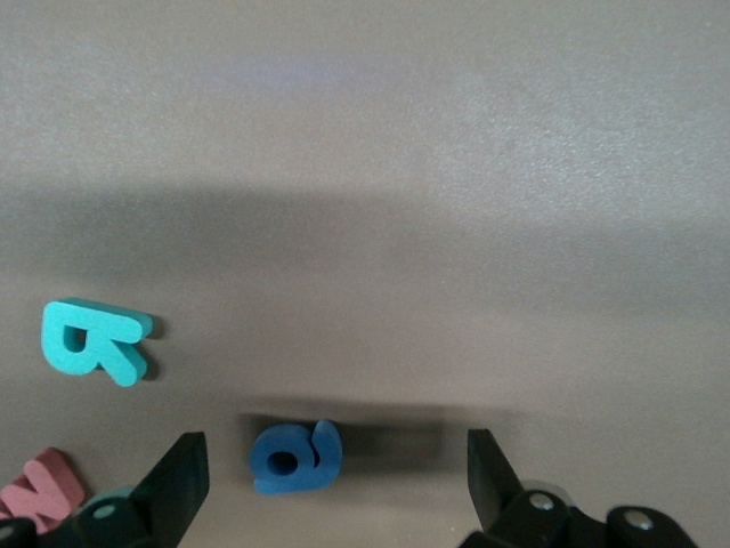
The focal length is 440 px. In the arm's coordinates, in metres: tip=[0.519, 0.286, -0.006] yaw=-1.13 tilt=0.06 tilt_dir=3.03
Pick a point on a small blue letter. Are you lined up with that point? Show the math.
Small blue letter: pixel (298, 458)
Going straight down, the gripper lands at: (338, 436)
Gap right in the image ≈ -0.014 m
Gap up in the image ≈ -0.003 m
Image right, in the arm's axes = (cos(yaw), sin(yaw)) = (cos(-1.13), sin(-1.13)) = (0.427, -0.904)
Image up, in the arm's axes = (-sin(yaw), cos(yaw)) = (0.904, 0.427)
Move = gap right · image right + gap up · image up = -0.014 · (0.427, -0.904) + (-0.003) · (0.904, 0.427) = (-0.009, 0.011) m
Target = tip + move = (0.519, 0.286) + (-0.009, 0.011) = (0.510, 0.297) m
Distance to move = √((-0.009)² + 0.011²) = 0.014 m
Lined up (within 0.02 m)? 0.014 < 0.02, so yes
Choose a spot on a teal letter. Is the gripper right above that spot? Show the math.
Teal letter: pixel (97, 340)
Going straight down, the gripper lands at: (338, 436)
Gap right in the image ≈ -0.082 m
Gap up in the image ≈ 0.040 m
Image right, in the arm's axes = (cos(yaw), sin(yaw)) = (cos(-1.13), sin(-1.13)) = (0.427, -0.904)
Image up, in the arm's axes = (-sin(yaw), cos(yaw)) = (0.904, 0.427)
Move = gap right · image right + gap up · image up = -0.082 · (0.427, -0.904) + 0.040 · (0.904, 0.427) = (0.001, 0.091) m
Target = tip + move = (0.519, 0.286) + (0.001, 0.091) = (0.520, 0.377) m
Distance to move = √(0.001² + 0.091²) = 0.091 m
Lined up (within 0.02 m)? 0.091 ≥ 0.02, so no
